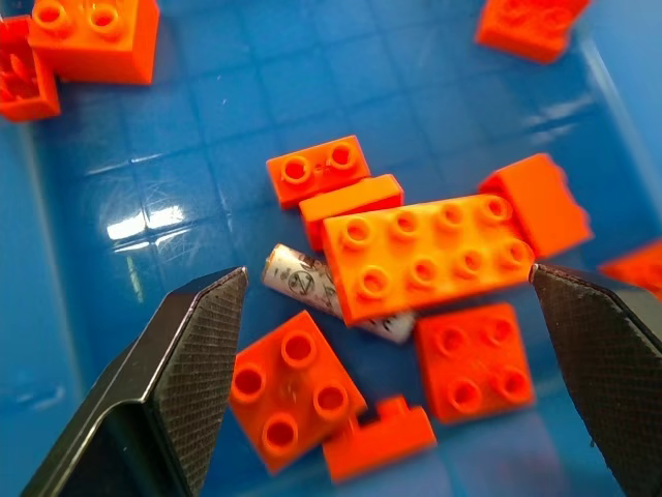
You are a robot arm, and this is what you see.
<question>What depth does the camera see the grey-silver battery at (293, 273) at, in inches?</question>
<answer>About 5.0 inches.</answer>
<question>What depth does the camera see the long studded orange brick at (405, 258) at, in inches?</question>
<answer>About 4.6 inches.</answer>
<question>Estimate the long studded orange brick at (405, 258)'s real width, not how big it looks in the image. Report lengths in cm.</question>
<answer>That'd be about 2.9 centimeters.</answer>
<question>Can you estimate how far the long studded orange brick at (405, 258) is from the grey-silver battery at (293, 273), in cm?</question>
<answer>Close to 3.5 centimeters.</answer>
